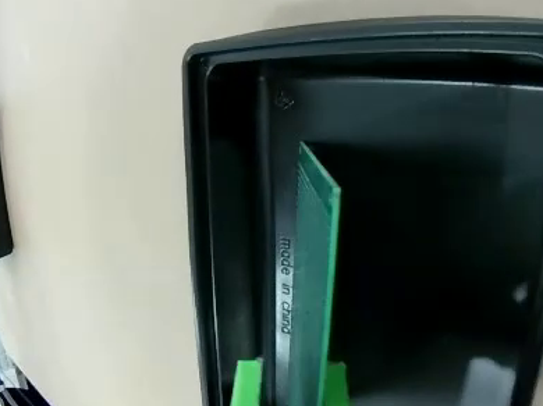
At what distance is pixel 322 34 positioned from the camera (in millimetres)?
136

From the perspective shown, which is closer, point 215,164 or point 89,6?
point 215,164

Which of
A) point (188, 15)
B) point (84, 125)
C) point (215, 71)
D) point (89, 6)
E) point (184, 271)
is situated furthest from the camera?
point (84, 125)

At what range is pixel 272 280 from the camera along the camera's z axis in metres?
0.208

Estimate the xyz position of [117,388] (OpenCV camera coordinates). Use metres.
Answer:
(-0.126, 0.148, 0.369)

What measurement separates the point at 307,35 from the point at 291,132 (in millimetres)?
53

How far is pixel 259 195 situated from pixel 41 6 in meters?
0.278

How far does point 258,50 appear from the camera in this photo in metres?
0.157

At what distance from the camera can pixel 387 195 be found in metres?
0.163

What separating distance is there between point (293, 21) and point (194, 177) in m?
0.069

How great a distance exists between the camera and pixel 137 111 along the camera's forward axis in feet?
0.876

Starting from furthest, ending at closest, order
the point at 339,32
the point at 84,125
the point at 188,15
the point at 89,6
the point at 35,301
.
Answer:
the point at 35,301, the point at 84,125, the point at 89,6, the point at 188,15, the point at 339,32

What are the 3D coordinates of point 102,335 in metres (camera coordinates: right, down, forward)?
(-0.134, 0.102, 0.366)

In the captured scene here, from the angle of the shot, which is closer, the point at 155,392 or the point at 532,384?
the point at 532,384

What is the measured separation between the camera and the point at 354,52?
0.134 meters

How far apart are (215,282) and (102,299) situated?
190mm

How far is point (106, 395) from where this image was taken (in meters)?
0.391

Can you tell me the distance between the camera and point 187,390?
11.33 inches

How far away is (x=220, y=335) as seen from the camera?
0.200 m

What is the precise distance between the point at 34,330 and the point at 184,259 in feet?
1.191

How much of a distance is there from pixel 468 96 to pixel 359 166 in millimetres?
46

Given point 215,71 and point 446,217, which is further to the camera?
point 215,71

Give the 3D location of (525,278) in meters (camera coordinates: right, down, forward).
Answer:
(0.075, 0.021, 0.132)
